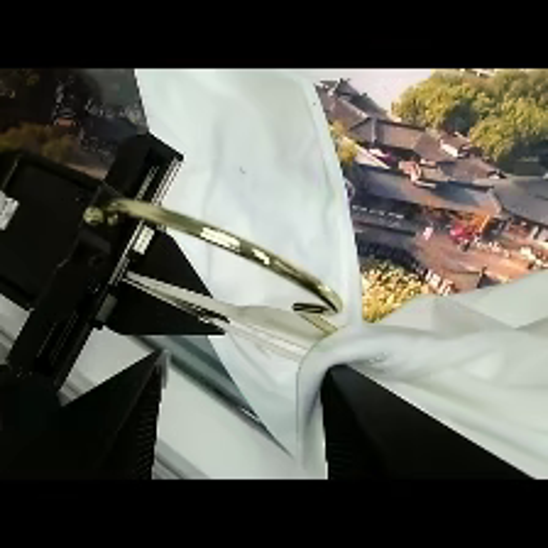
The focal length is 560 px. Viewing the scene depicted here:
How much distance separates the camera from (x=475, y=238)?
16.23 inches

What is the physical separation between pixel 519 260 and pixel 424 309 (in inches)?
2.86

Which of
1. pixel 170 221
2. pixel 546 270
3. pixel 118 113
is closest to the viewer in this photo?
pixel 170 221

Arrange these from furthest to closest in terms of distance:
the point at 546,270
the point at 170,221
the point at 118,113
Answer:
the point at 118,113 → the point at 546,270 → the point at 170,221

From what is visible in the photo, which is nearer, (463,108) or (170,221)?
(170,221)

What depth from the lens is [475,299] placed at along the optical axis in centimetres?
40.4

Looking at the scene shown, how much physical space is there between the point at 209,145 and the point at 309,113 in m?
0.10

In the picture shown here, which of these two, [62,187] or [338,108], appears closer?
[62,187]

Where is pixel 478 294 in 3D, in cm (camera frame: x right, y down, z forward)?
(17.3, -0.7, 40.4)

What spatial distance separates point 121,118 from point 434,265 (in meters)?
0.34

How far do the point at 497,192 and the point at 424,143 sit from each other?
6.7 centimetres

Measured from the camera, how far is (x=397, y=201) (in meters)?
0.44

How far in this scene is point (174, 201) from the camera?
1.707 feet

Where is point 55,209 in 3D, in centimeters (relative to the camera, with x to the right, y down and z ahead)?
(-8.9, -4.6, 27.4)

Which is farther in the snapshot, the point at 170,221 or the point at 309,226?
the point at 309,226

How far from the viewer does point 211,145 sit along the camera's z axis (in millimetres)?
507

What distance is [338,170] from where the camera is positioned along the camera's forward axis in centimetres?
45.8

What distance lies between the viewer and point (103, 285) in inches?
10.85

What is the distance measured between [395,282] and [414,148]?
0.346 feet

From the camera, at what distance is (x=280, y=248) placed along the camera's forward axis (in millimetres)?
475

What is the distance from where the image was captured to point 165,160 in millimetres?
284

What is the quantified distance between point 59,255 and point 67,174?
0.04 meters

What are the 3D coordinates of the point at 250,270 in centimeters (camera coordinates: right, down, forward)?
(1.1, -2.9, 49.0)
